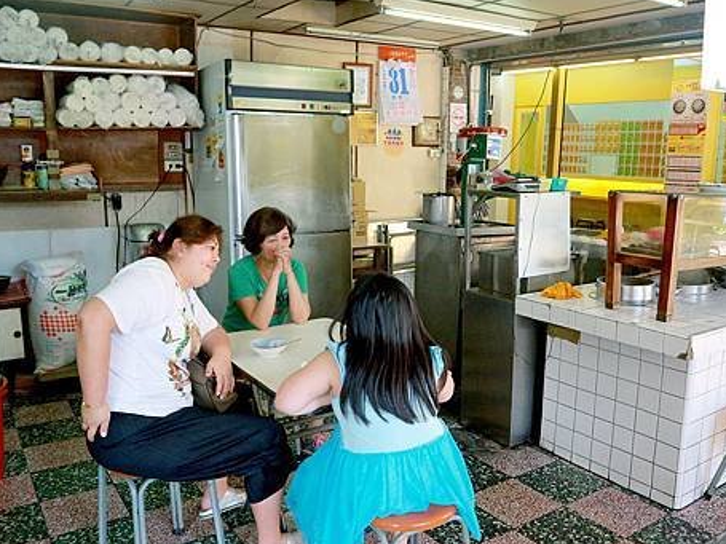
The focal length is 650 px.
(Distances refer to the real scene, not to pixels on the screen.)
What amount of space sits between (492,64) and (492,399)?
366cm

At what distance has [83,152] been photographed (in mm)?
4877

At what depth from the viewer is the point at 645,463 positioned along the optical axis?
296 cm

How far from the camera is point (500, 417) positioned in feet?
11.6

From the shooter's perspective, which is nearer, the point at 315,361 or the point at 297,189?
the point at 315,361

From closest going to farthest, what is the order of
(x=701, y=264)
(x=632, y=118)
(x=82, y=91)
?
1. (x=701, y=264)
2. (x=82, y=91)
3. (x=632, y=118)

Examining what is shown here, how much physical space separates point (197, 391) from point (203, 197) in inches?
114

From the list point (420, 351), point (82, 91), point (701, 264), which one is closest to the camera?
point (420, 351)

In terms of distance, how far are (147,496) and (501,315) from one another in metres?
1.94

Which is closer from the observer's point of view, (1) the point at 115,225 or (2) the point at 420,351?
(2) the point at 420,351

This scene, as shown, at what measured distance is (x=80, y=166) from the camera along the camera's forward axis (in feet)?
15.4

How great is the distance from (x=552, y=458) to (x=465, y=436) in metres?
0.52

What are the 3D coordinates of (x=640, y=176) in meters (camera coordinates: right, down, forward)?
(2.54, -0.88, 5.85)

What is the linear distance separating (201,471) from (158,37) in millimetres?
3794

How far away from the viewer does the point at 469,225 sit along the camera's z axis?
379 cm

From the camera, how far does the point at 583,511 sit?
2.87m

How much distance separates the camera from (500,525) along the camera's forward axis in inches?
110

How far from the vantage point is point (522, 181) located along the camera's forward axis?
358 cm

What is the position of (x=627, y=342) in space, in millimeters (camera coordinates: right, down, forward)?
(1154, 306, 2795)

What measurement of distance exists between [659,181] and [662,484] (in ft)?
11.6

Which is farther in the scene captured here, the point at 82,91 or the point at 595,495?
the point at 82,91

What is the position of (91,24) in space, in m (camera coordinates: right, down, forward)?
(-1.94, -1.77, 4.76)

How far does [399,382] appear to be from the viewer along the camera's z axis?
192cm
